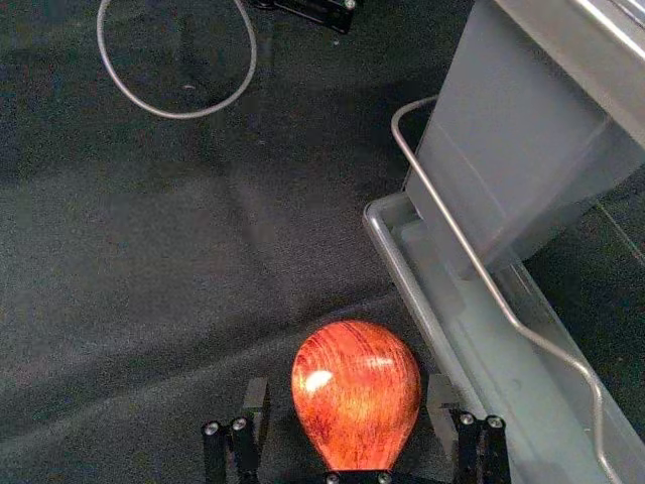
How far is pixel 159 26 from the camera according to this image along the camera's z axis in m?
0.318

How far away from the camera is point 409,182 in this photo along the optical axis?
0.652ft

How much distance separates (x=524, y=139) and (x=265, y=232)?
0.157 metres

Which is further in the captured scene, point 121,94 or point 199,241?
point 121,94

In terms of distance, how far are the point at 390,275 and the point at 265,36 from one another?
22.0 cm

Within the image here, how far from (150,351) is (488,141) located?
0.629 ft

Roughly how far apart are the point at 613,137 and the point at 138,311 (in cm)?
22.4

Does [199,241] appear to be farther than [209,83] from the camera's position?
No

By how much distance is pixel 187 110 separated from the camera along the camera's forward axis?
282 mm

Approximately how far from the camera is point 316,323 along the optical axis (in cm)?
21.9

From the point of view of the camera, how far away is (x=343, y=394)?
17.6 centimetres

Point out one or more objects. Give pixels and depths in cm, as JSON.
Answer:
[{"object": "spoon", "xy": [350, 402], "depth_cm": 17.5}]

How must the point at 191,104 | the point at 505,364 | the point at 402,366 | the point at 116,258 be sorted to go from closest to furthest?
1. the point at 402,366
2. the point at 505,364
3. the point at 116,258
4. the point at 191,104

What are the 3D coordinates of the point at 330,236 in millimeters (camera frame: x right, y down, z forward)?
(5, -4, 242)

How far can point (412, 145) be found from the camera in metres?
0.262

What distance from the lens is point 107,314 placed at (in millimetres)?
220

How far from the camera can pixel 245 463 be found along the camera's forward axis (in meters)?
0.125

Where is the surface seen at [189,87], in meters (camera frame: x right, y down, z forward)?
(-0.097, -0.115, 0.291)
